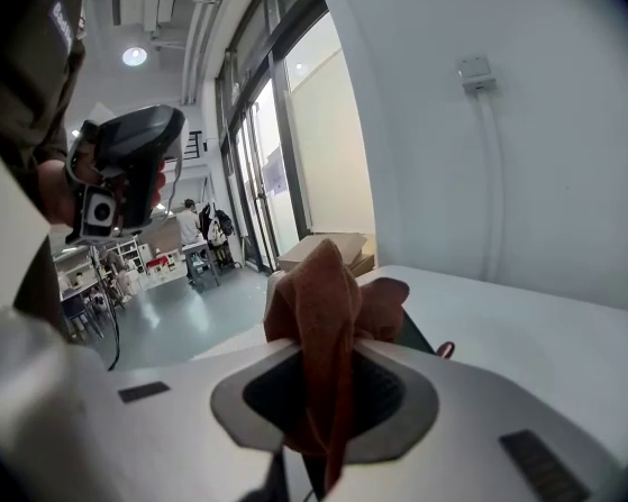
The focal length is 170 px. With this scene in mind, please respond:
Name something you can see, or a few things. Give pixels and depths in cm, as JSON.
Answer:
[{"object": "cloth", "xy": [321, 304], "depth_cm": 9.9}]

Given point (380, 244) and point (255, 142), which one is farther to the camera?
point (255, 142)

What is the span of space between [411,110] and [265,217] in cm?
182.2

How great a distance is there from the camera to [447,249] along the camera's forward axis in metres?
0.401

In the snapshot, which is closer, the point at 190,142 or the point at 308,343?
the point at 308,343

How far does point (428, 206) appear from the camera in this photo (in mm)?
413

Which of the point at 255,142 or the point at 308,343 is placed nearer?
the point at 308,343

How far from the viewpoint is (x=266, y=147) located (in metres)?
1.636

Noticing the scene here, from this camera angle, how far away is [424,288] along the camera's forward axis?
1.097ft

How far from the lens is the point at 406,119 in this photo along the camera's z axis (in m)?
0.376

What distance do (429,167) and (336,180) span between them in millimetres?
786

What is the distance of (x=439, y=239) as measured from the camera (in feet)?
1.353

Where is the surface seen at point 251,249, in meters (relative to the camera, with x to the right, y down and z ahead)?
(-1.102, -0.021, 2.890)

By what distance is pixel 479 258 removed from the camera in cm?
33.7

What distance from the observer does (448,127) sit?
0.997ft

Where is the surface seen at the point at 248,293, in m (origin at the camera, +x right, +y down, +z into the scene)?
(-0.875, 0.569, 2.168)

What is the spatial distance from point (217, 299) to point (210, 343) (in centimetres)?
90.4

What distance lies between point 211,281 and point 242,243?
3.028 ft
